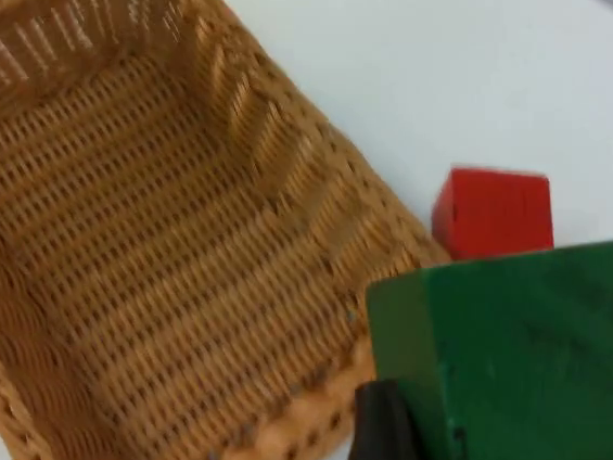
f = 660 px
Operator: distance from camera to the green cube @ (516,357)? Report lengths in mm. Digits only.
Robot: 86
Operator: Of the surface at (143,100) and the red cube @ (492,213), which lies nearer to the camera?
Robot: red cube @ (492,213)
Operator: What distance is the surface at (227,253) from the camera at? Report lengths in mm. Digits only.
Robot: 356
Operator: How far away from the viewer does the surface at (94,277) sit? Report lengths in mm. Digits only.
Robot: 346
